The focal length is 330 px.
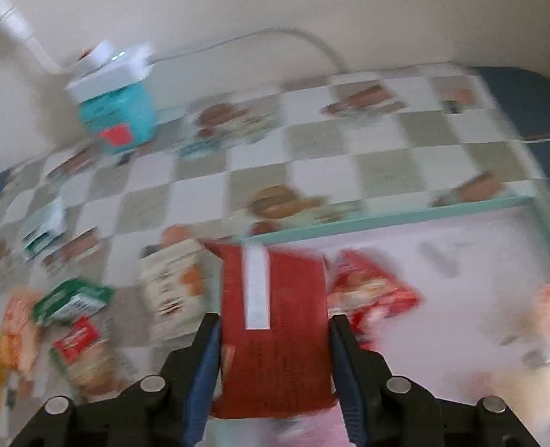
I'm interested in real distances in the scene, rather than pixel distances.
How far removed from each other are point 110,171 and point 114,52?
0.165 meters

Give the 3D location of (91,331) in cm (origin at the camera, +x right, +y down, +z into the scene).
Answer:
(-16.1, 9.3, 24.5)

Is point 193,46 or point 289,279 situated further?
point 193,46

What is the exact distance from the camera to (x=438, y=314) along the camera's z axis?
0.751 feet

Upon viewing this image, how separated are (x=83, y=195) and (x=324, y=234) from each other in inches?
12.78

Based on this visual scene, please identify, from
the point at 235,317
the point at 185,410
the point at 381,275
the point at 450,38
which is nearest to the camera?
the point at 185,410

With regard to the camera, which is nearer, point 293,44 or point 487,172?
point 487,172

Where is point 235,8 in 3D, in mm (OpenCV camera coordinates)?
(-47, -267, 343)

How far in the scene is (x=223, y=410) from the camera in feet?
0.310

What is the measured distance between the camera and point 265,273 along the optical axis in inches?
4.68

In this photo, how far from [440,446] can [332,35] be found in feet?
1.464

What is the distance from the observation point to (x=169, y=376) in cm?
8.0

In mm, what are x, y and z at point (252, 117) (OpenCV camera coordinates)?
(-28, -134, 401)

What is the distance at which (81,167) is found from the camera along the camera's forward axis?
0.423 meters

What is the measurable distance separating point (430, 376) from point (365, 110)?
30.0 centimetres

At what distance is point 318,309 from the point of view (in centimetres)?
11.4

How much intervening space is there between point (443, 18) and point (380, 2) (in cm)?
9.9

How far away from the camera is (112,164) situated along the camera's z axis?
16.08 inches

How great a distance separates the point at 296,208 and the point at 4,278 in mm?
405

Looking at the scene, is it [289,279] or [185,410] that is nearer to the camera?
[185,410]

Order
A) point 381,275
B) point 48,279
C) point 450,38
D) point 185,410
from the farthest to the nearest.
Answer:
point 450,38, point 48,279, point 381,275, point 185,410

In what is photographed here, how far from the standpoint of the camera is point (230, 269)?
0.118 meters

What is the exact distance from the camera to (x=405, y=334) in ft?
0.742
